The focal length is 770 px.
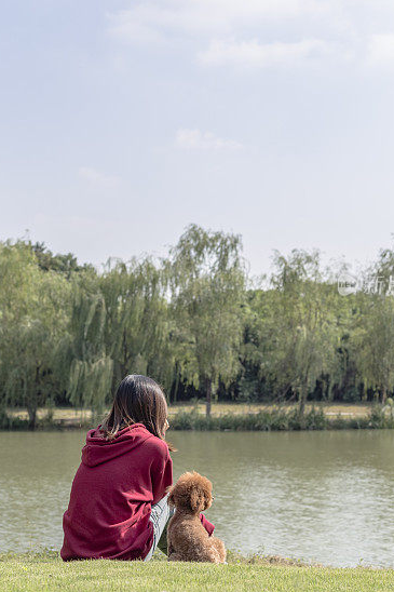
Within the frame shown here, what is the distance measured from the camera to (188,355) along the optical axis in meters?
27.8

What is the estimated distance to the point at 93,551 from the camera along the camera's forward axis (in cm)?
518

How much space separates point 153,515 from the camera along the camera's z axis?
5257mm

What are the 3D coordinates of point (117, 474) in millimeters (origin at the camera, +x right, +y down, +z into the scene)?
(-512, 1148, 4965)

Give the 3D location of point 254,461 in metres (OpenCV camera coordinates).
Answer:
(1.42, 4.11, 19.06)

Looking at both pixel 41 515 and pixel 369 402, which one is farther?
pixel 369 402

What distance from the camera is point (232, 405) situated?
35079 millimetres

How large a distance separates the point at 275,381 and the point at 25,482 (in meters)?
16.8

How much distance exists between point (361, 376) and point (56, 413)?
12.0 metres

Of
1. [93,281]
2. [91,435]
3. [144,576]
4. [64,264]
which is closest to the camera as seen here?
[144,576]

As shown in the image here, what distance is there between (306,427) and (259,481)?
13764 mm

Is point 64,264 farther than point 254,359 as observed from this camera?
Yes

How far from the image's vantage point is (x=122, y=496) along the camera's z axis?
493cm

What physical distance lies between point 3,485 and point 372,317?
1892 centimetres

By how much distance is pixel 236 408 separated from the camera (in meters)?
32.9

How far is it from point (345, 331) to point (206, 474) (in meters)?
16.6

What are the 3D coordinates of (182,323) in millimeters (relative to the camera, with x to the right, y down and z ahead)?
(-508, 1007, 28015)

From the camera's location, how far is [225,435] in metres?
26.1

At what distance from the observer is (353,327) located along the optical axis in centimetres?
3268

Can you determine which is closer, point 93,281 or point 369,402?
point 93,281

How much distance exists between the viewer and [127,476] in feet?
16.3

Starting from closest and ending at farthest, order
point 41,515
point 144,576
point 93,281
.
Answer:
point 144,576, point 41,515, point 93,281

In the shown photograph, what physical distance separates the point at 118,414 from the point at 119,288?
22009 mm
